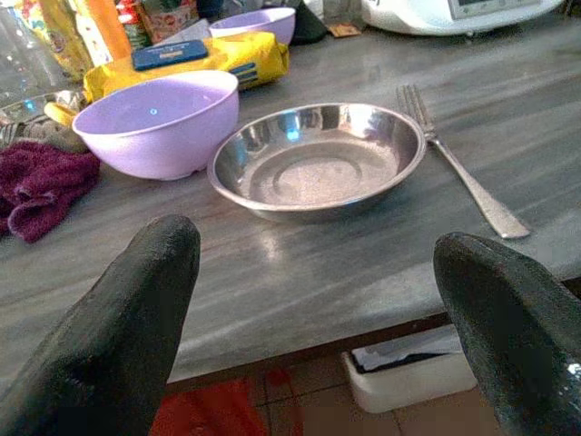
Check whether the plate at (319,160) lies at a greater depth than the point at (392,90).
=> nope
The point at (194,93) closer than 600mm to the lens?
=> yep
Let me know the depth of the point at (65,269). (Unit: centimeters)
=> 24.7cm, roughly.
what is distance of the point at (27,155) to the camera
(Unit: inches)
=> Looks like 13.2in.
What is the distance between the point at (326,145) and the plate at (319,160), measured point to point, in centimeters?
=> Close to 1.8cm.
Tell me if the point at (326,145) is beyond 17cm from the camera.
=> yep
